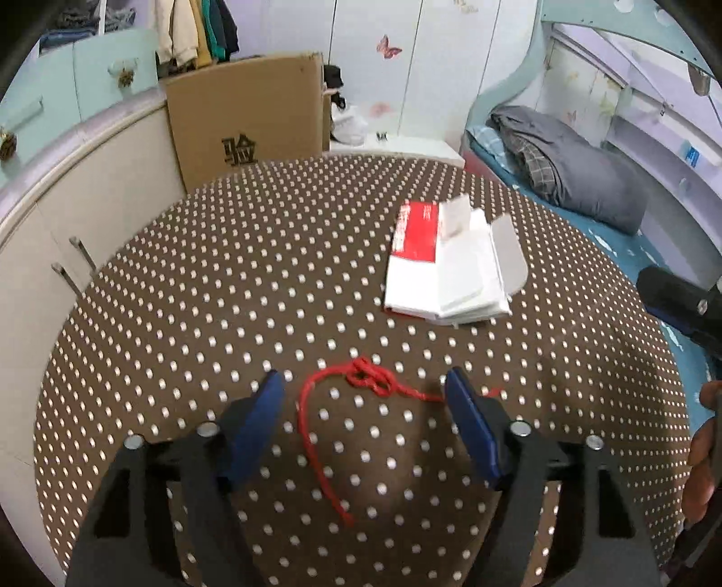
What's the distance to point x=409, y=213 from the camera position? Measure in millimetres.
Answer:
198 millimetres
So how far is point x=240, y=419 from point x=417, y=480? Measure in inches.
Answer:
3.0 inches
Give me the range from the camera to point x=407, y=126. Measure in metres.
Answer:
1.272 metres
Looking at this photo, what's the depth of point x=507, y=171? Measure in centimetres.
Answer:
104.9 centimetres
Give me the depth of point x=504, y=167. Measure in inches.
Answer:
42.0 inches
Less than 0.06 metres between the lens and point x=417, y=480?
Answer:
no
